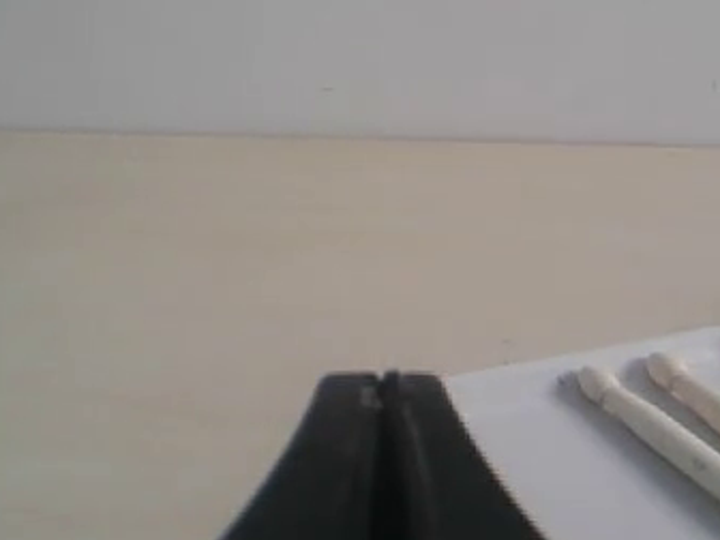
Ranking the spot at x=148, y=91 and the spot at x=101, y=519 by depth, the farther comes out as the spot at x=148, y=91.
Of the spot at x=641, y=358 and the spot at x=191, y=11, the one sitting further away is the spot at x=191, y=11.
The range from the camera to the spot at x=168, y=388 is 448 millimetres.
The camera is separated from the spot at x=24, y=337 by 478 millimetres.
